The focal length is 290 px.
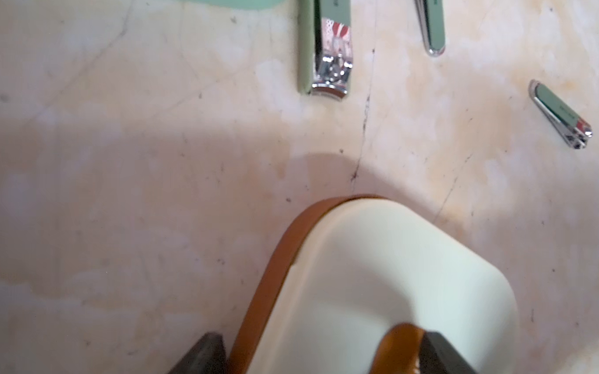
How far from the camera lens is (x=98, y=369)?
3.40 inches

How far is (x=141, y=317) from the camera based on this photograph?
3.55 inches

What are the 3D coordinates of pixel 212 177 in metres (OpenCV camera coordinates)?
(-0.028, -0.003, 0.098)

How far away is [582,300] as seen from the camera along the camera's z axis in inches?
7.33

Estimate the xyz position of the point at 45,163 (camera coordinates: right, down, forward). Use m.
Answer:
(-0.066, -0.006, 0.082)

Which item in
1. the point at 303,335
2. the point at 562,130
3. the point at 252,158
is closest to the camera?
the point at 303,335

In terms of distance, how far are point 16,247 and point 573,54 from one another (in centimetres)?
30.3

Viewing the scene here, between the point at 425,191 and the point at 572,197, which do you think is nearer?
the point at 425,191

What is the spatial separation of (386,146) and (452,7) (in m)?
0.083

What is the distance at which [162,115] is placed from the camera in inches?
3.64

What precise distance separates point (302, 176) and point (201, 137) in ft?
0.120

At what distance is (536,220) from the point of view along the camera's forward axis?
16.8 cm

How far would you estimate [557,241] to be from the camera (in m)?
0.176

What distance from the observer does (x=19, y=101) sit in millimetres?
80

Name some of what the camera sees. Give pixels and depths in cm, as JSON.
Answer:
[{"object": "cream nail clipper case", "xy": [375, 286], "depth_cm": 9.1}]

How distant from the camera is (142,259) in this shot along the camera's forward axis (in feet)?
0.297

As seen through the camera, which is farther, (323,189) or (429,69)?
(429,69)

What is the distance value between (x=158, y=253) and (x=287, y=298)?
0.041 meters
